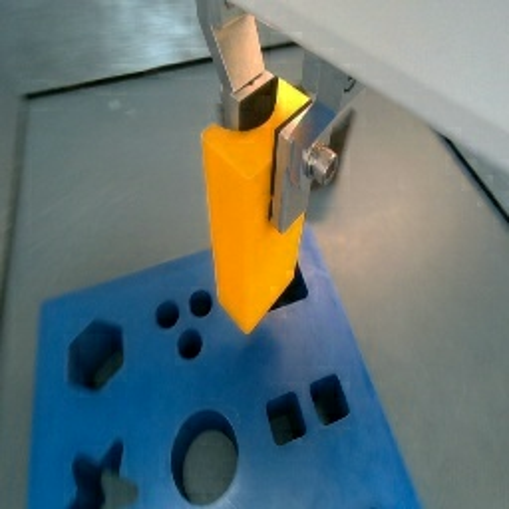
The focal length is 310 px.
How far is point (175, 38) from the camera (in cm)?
46.0
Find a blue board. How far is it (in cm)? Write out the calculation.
Position in the image: (132, 370)
Endpoints: (38, 369), (364, 369)
Size in the image = 364 - 38 = 326 px
Physical size ≈ 23.3 cm
Distance = focal length · physical size / size in the image = 310 · 23.3 / 326 = 22.2 cm
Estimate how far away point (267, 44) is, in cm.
49.6
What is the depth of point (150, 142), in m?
0.397
